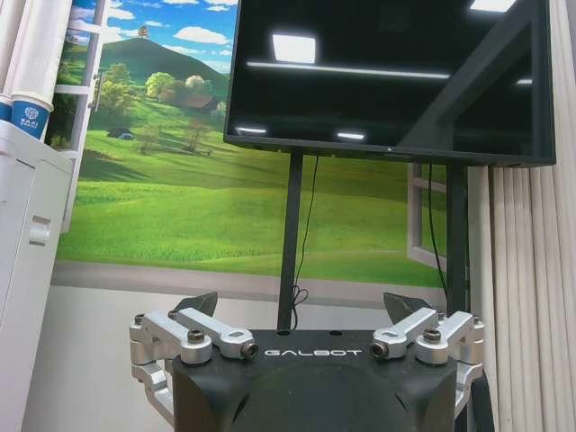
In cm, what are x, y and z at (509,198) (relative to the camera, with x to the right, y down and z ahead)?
(72.1, -6.5, 111.2)

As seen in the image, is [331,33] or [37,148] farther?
[331,33]

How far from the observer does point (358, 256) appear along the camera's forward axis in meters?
1.20

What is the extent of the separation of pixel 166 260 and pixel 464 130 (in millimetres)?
1019

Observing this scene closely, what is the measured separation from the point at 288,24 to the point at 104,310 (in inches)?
42.72

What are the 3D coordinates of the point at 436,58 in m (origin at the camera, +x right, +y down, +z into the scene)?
(0.462, -0.482, 1.052)

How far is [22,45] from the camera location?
1.15 meters

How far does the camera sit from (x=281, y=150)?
106.3 centimetres

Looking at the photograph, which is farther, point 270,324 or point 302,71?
point 270,324

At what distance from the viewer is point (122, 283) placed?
3.837 feet

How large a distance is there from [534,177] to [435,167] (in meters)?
0.30

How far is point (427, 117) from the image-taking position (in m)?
1.02

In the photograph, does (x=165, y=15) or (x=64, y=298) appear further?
(x=165, y=15)

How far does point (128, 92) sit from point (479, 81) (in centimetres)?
118.1

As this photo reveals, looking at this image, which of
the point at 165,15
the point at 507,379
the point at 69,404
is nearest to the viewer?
the point at 507,379

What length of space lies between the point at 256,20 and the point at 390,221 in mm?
785

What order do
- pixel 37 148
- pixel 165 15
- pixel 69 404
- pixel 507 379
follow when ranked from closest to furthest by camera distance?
pixel 37 148
pixel 507 379
pixel 69 404
pixel 165 15

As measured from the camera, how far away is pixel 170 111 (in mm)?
1278

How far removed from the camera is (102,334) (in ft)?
3.75

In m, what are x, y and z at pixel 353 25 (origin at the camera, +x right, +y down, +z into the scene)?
(0.213, -0.591, 1.069)

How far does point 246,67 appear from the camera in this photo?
3.439ft

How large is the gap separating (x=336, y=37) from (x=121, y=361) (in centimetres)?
122.4

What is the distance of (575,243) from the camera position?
1.08 metres
